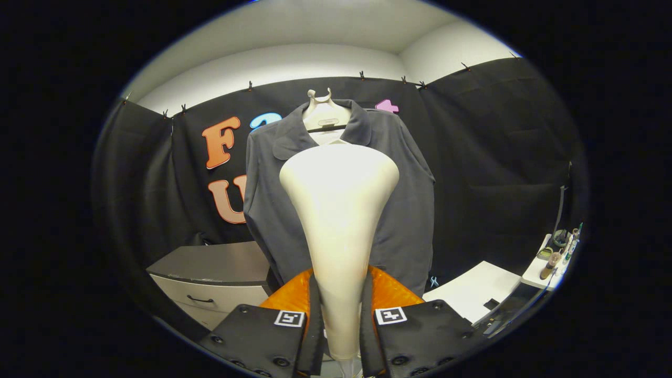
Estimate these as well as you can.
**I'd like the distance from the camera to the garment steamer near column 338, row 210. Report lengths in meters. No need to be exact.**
approx. 0.12 m

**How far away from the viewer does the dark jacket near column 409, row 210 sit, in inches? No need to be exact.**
approx. 15 in

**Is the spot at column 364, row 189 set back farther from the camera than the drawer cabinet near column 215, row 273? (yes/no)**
no

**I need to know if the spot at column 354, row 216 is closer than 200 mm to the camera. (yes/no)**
yes

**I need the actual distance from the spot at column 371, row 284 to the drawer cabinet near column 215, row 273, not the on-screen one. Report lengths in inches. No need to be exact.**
approx. 19 in

